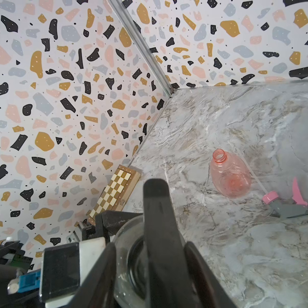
The straight-line distance between the gripper tips and the pink-and-grey nozzle at (291,207) is 38.4 cm.
To line up on the black spray nozzle at (158,213), the camera view shows the gripper should go up.
The TCP must translate sideways to align with the black spray nozzle at (158,213), by 0.3 cm to the right.
